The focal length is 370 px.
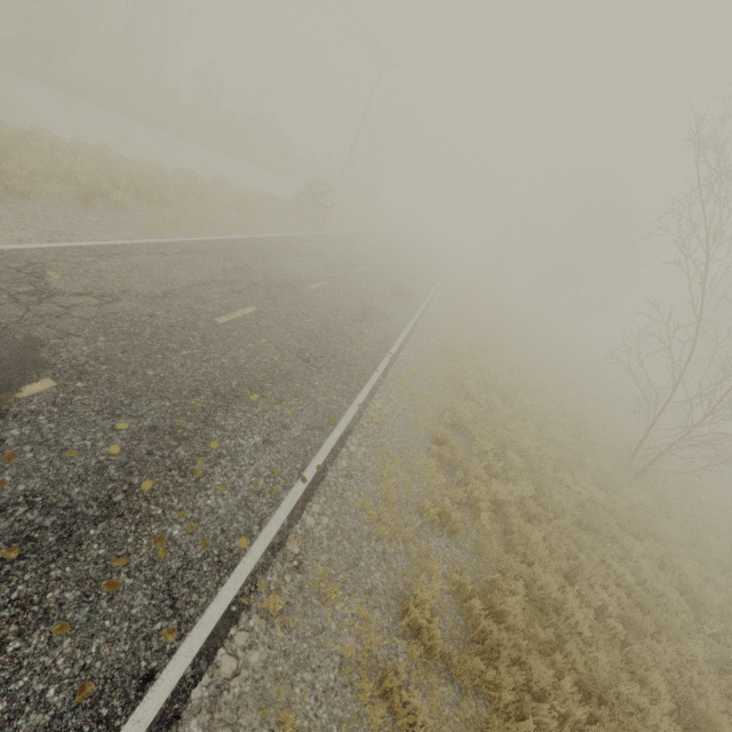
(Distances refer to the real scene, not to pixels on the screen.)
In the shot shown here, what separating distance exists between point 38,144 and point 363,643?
53.1 feet

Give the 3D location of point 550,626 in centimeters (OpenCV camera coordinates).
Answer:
(326, 459, 645)

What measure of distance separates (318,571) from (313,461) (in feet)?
6.03

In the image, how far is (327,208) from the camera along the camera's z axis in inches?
869

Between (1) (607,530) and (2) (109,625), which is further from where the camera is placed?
(1) (607,530)

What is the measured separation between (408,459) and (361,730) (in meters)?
4.67

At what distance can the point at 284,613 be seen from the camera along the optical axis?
4379mm

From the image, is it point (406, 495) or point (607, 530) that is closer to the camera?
point (406, 495)

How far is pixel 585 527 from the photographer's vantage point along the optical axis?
30.2 ft

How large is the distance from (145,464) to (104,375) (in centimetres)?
176

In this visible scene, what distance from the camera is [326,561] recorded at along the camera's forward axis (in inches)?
204

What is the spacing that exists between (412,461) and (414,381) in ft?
12.5

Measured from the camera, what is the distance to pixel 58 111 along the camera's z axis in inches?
690

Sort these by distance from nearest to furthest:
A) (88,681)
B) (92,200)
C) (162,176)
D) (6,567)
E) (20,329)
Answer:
1. (88,681)
2. (6,567)
3. (20,329)
4. (92,200)
5. (162,176)

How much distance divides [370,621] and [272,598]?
4.57 ft

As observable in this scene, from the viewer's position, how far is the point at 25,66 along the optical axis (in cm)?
2008

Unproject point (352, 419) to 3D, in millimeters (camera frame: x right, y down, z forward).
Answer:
(-288, 1164, 8008)

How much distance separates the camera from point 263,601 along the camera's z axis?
4.35 meters

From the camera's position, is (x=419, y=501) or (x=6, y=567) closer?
(x=6, y=567)

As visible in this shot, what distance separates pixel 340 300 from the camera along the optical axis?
13281 mm

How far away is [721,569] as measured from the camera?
433 inches

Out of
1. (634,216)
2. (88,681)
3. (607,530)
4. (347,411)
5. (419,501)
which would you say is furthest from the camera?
(634,216)
